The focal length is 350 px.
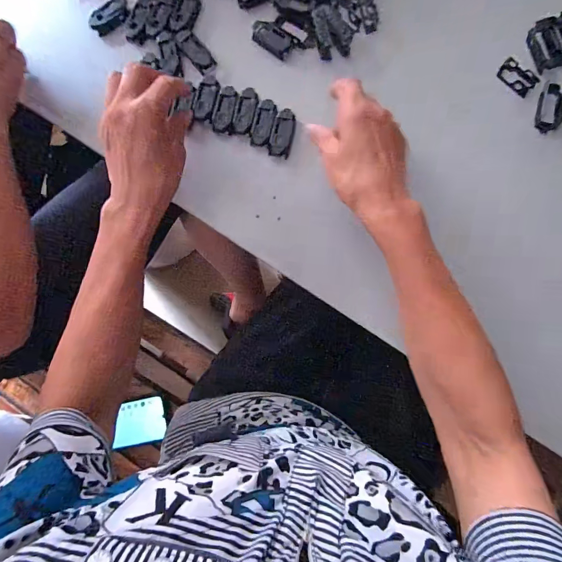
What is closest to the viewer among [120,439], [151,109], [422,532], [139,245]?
[422,532]

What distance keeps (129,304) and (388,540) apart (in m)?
0.278

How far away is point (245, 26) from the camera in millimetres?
392

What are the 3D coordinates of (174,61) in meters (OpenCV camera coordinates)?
(-0.119, -0.246, 0.395)

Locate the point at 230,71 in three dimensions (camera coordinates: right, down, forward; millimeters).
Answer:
(-56, -230, 388)

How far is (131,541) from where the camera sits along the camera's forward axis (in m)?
0.188

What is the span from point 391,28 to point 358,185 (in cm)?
22.1

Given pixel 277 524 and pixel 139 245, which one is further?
pixel 139 245

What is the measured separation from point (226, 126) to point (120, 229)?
0.163 metres

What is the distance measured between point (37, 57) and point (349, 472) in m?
0.620

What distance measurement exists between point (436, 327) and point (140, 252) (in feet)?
0.877

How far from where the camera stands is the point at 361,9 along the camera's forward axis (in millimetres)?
389

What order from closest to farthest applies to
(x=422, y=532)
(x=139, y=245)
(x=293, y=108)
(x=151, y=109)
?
(x=422, y=532) < (x=151, y=109) < (x=139, y=245) < (x=293, y=108)

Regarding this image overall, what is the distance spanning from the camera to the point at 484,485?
0.869ft

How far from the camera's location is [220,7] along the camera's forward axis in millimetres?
396

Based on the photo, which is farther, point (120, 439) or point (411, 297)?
point (120, 439)

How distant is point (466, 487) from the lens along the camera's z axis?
276 mm

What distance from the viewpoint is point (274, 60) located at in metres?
0.389

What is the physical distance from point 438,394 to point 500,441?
5.4 cm

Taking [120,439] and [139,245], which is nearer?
[139,245]

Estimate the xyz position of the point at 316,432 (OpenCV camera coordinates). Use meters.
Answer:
(0.038, 0.162, 0.378)

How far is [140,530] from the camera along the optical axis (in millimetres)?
198

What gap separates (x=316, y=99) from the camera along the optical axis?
38.0 cm
